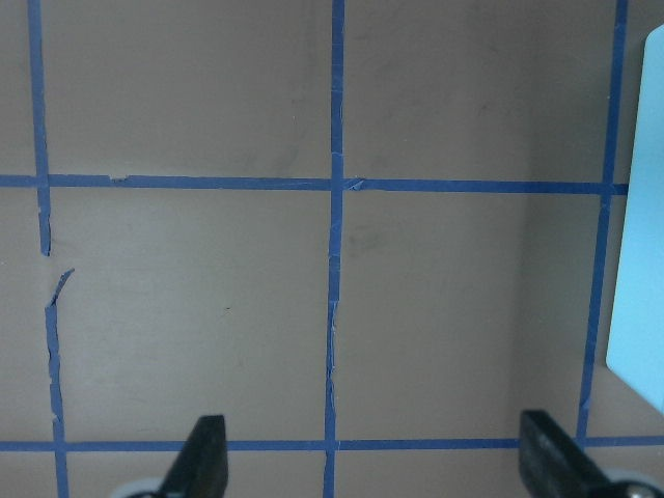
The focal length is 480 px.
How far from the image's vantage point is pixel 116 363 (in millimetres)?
429

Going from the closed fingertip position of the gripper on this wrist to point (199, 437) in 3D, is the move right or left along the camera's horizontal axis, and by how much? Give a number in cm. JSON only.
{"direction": "left", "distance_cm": 4.8}

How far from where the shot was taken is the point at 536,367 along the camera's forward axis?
0.446 metres

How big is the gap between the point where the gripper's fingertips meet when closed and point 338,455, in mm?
322

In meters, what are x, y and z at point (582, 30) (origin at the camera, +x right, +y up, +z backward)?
(0.207, 0.182, -0.399)

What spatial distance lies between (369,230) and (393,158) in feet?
0.213

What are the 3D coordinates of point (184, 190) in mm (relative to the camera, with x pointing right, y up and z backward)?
(-126, 50, -407)

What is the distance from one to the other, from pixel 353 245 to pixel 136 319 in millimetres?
201

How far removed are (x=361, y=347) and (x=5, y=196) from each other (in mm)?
330

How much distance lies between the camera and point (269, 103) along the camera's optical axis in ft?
1.308

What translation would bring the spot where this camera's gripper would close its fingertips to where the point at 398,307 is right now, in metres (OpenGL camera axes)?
(0.046, 0.005, -0.271)

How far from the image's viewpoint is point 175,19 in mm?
385

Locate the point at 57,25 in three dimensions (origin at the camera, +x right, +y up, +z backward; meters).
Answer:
(-0.221, 0.179, -0.383)

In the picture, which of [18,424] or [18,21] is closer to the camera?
[18,21]

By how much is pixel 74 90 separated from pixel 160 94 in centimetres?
6.9

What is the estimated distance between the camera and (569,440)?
124mm

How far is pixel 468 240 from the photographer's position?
0.424m

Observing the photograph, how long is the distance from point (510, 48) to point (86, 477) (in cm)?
53.6

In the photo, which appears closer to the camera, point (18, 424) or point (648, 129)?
point (648, 129)

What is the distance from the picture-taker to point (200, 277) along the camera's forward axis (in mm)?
420

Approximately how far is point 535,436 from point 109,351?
1.283ft

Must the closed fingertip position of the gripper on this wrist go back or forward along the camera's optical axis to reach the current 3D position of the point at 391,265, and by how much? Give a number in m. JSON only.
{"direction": "forward", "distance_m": 0.265}

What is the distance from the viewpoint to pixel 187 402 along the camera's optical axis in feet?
1.435

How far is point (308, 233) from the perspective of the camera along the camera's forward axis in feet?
1.370
